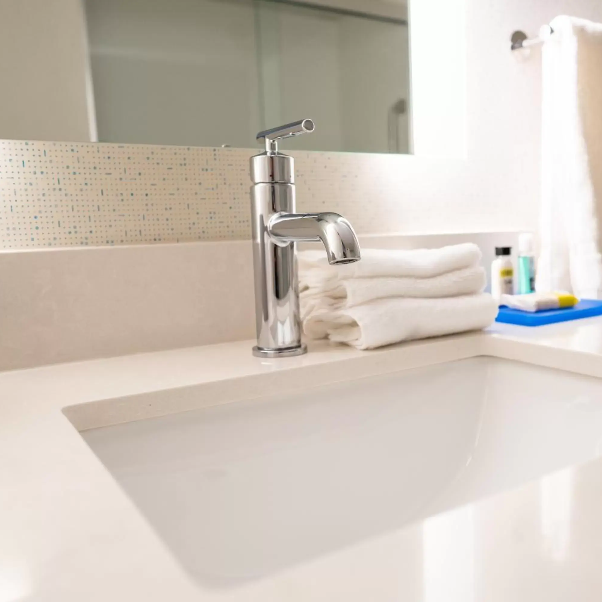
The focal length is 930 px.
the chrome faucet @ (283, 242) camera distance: 865 mm
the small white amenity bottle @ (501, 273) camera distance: 1091 mm
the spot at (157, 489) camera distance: 761 mm
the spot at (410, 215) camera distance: 1096 mm
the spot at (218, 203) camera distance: 969 mm
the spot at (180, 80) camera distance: 939 mm
